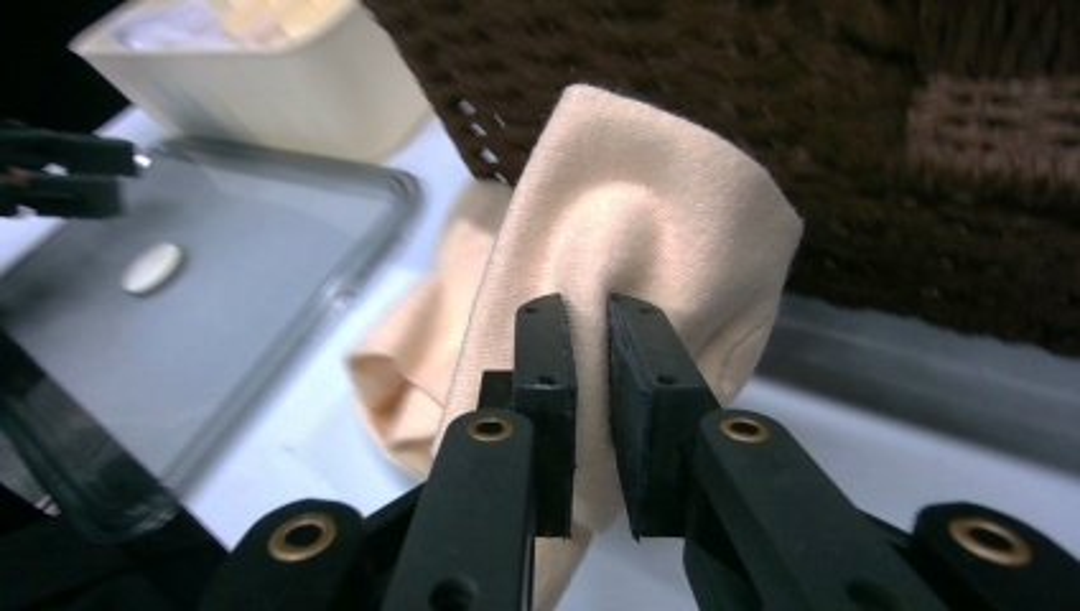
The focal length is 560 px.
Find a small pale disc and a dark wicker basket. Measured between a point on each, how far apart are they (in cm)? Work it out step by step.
Small pale disc: at (156, 266), depth ≈ 31.2 cm
Dark wicker basket: at (897, 103), depth ≈ 11.0 cm
Offset across the image ≈ 28.9 cm
Depth offset = 31.2 - 11.0 = 20.2 cm
Straight-line distance = √(offset across the image² + depth offset²) = √(28.9² + 20.2²) = 35.3 cm
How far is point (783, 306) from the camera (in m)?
0.18
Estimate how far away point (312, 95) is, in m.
0.28
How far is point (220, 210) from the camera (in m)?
0.34
